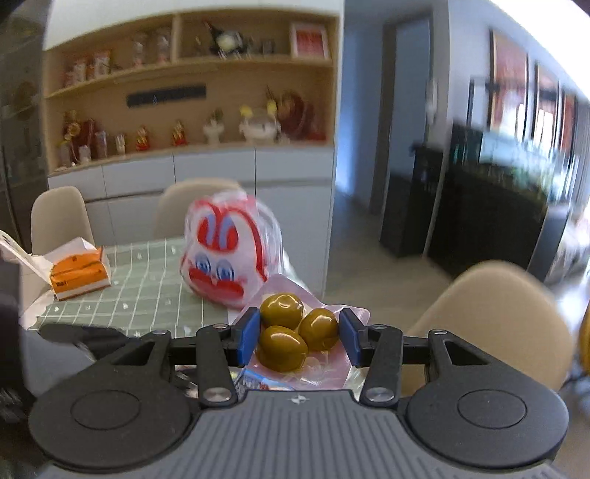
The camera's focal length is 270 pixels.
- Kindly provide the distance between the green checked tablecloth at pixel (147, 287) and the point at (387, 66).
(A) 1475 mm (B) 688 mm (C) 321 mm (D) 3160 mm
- (D) 3160 mm
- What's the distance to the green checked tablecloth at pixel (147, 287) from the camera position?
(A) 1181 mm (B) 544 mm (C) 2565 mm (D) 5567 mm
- (B) 544 mm
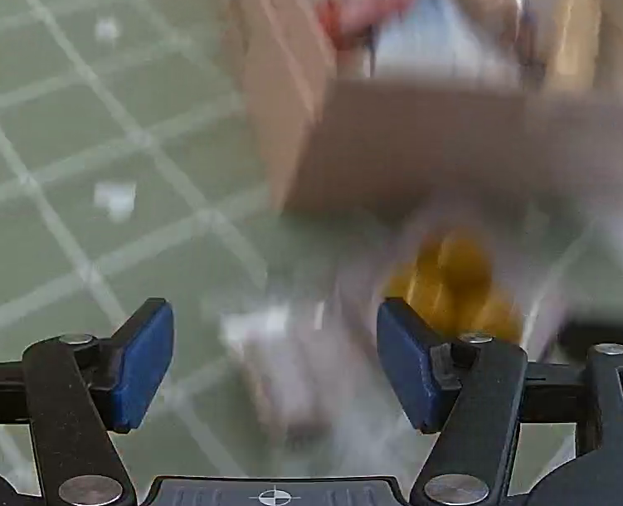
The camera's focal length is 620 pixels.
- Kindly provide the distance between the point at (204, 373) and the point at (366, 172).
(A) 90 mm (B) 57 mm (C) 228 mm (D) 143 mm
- (A) 90 mm
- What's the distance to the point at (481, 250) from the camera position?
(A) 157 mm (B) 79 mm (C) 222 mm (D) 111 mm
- (C) 222 mm
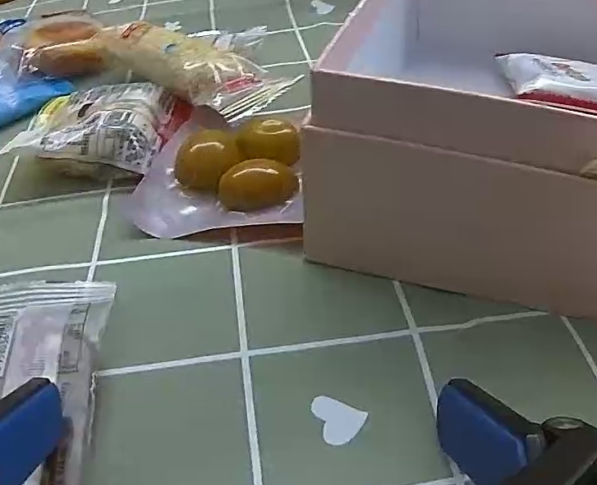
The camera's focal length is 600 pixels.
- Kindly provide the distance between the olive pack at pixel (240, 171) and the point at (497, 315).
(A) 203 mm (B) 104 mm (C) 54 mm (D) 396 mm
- (B) 104 mm
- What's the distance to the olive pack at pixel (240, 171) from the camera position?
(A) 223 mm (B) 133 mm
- (A) 223 mm
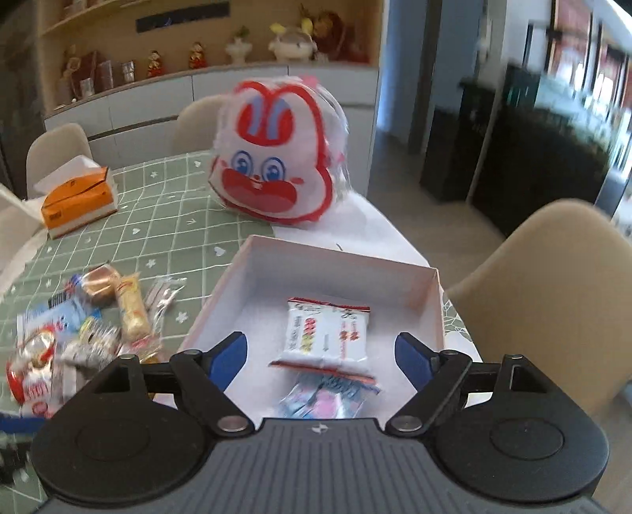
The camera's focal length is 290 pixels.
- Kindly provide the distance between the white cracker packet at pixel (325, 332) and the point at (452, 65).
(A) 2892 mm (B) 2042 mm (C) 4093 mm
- (A) 2892 mm
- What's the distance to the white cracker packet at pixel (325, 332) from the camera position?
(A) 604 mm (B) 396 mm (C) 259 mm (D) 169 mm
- (C) 259 mm
